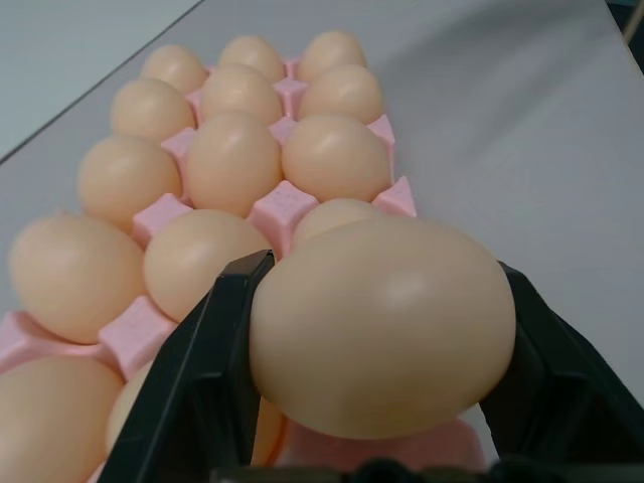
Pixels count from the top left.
1. How far into the scene is pixel 217,302, counting from the camera in m?
0.072 m
2. Say the depth of pixel 387,228. Report lengths in m.
0.070 m
3. Locate a held egg with one point.
383,321
